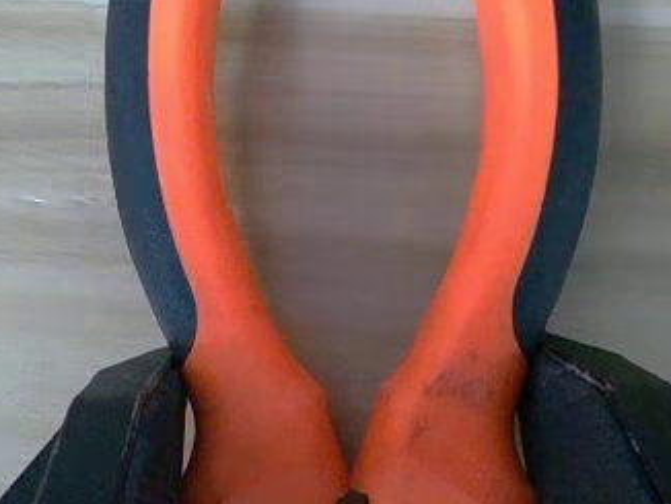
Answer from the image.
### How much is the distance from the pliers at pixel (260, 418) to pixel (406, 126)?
4.3 centimetres.

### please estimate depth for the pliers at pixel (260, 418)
8.8 centimetres.

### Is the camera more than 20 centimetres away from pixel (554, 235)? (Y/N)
N.

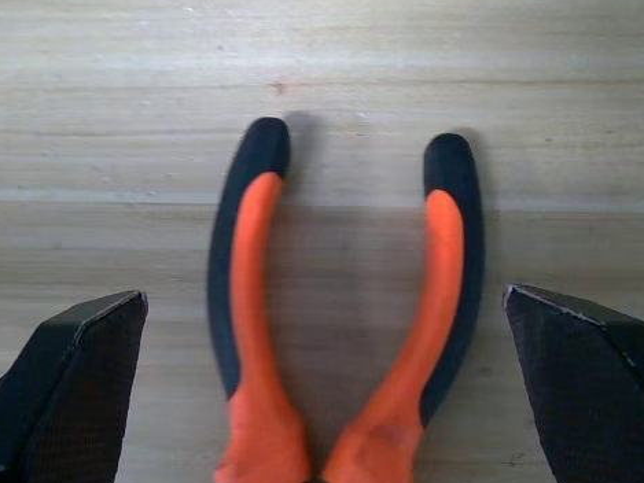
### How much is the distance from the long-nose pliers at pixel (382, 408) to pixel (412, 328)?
2.0 centimetres.

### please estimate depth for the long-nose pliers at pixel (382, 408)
11.5 centimetres.

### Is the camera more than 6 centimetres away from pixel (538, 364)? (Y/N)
Y.

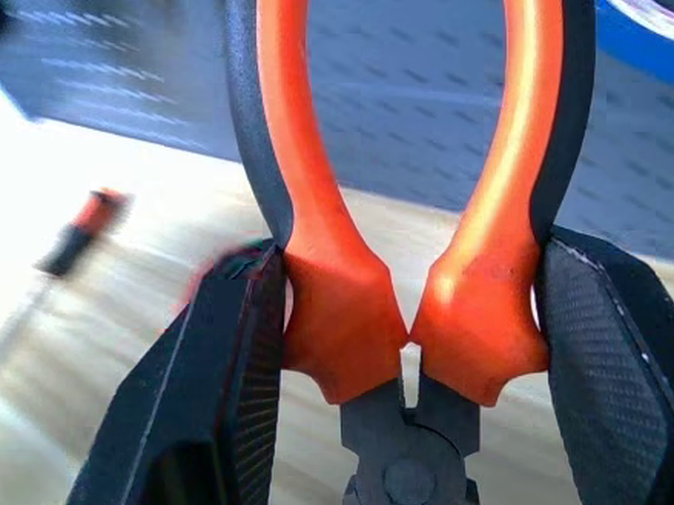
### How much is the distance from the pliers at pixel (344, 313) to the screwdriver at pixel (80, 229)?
47.5 centimetres.

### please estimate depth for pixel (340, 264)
9.0 centimetres.

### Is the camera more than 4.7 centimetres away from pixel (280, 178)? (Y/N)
Y.

